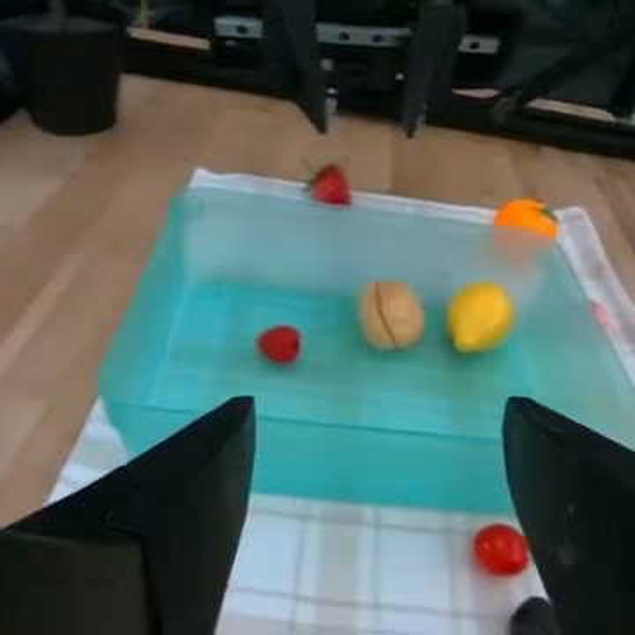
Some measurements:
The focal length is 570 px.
<question>Which is horizontally closer to the right edge of the image, the red strawberry located at [279, 343] or the yellow lemon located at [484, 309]?</question>
<answer>the yellow lemon</answer>
<question>Moving from the yellow lemon to the red strawberry located at [279, 343], does the horizontal pixel coordinate increase?</question>
<answer>no</answer>
<question>Scanning this photo from top to bottom, which do you reach first, the red berry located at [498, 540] or the yellow lemon?</question>
<answer>the yellow lemon</answer>
<question>If paint floods the photo upward from the bottom, does the red strawberry located at [279, 343] stay clear of it longer than the red berry?</question>
<answer>yes</answer>
